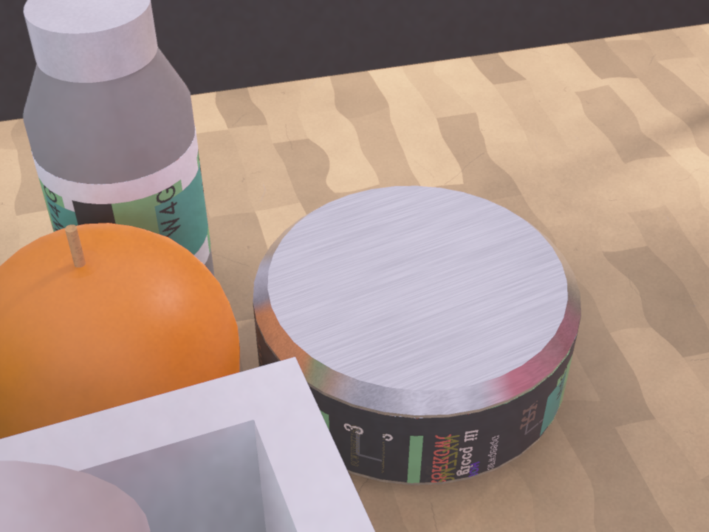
Prompt: Along the viewing direction, how far away is the can at (422, 329)?
Response: 23.1 centimeters

Prompt: The point at (358, 213) from the can at (422, 329), distance?
Response: 4.8 centimeters

Prompt: How far from the camera would you say the point at (157, 423) is?
Response: 15.9 centimeters

Prompt: Give the depth of the bottle at (113, 123) relative to the camera.
Response: 23.2 centimeters

Prompt: Quick one: the point at (391, 390) or the point at (358, 213), which is farther out from the camera?
Response: the point at (358, 213)

Prompt: Estimate the camera's range to the point at (433, 375).
Response: 22.0 centimeters

Prompt: how far away is the point at (126, 295) from the camera in this shot
Response: 20.6 centimeters

